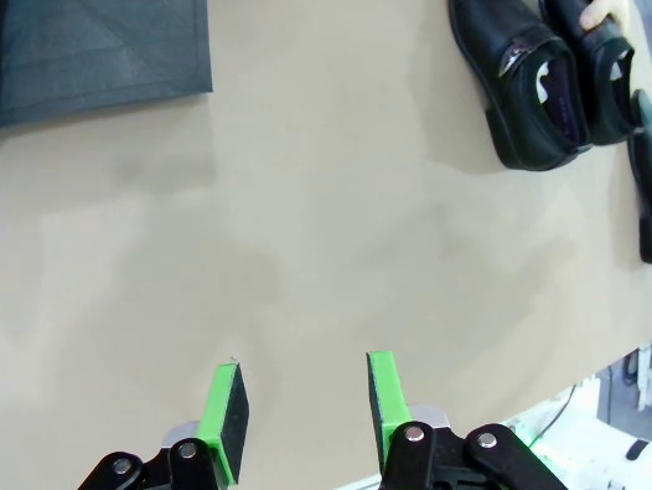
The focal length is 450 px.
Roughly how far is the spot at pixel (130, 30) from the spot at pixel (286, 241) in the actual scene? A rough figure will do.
Approx. 0.22 metres
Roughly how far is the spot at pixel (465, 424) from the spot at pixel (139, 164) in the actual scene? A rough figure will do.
Approx. 0.44 metres
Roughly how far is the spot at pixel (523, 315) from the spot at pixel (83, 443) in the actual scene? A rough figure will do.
Approx. 0.49 metres
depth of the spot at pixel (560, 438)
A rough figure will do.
Approx. 0.66 metres
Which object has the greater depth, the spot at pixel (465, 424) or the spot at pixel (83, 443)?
The spot at pixel (465, 424)
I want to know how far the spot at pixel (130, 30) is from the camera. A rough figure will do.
Approx. 0.27 metres
